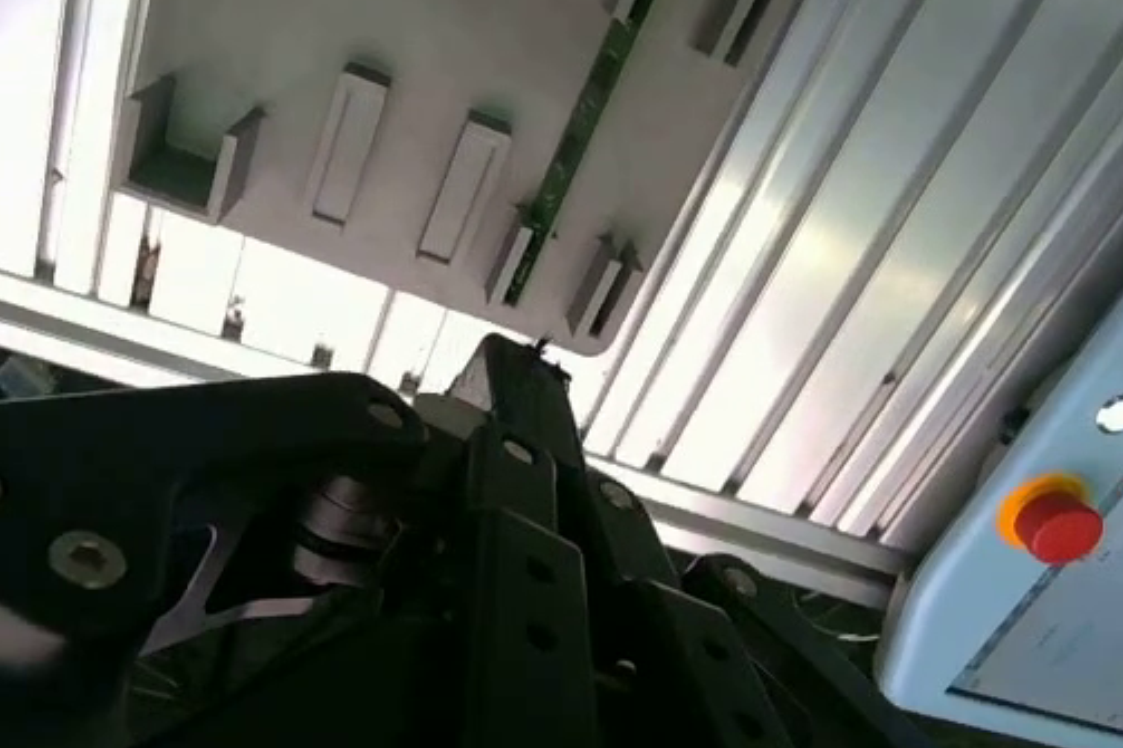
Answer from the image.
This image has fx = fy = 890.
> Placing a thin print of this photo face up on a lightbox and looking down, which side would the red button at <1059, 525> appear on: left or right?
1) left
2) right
2
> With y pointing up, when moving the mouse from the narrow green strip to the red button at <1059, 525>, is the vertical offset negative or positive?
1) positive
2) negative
2
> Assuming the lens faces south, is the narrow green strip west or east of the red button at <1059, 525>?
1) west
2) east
2
